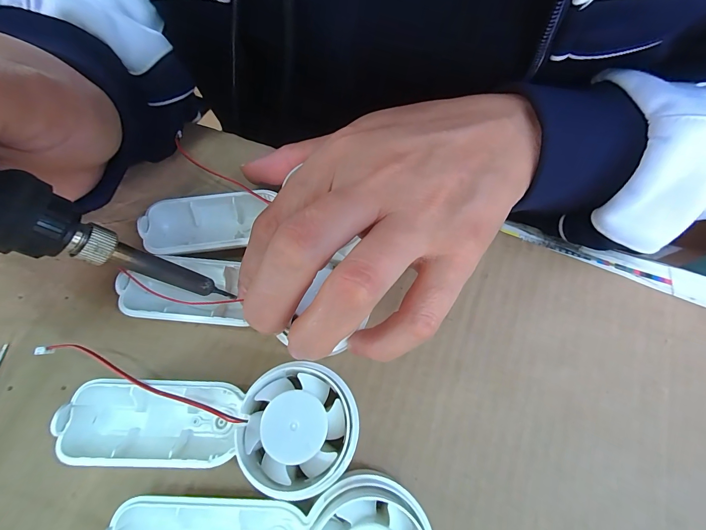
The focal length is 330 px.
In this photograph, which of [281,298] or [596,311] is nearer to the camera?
[281,298]

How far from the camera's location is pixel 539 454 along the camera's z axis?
142 mm

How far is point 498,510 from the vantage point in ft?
0.438

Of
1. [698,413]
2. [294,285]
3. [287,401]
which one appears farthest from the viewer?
[698,413]

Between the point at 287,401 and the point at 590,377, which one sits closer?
the point at 287,401

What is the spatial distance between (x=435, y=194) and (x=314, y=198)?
0.149 ft

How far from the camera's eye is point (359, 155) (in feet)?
0.406

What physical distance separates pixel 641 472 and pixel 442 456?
87mm

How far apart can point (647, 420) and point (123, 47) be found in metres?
0.298

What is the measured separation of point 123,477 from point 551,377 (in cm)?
19.0

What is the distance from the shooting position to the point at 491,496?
0.135 meters

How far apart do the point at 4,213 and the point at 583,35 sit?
199mm

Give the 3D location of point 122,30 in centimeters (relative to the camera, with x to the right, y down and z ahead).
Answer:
(-10.7, -10.9, 15.2)

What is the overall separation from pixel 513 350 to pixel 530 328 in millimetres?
15

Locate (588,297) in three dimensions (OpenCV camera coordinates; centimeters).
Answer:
(12.4, 1.7, 17.1)

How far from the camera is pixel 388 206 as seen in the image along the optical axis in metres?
0.113

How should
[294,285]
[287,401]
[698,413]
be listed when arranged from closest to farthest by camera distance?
1. [294,285]
2. [287,401]
3. [698,413]

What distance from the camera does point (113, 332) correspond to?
153 millimetres

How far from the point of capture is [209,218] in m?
0.172

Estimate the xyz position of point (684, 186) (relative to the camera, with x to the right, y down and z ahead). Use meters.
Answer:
(0.141, -0.033, 0.139)

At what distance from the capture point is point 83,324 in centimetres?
15.4

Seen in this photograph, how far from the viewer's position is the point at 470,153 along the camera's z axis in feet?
0.433

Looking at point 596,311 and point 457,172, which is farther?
point 596,311
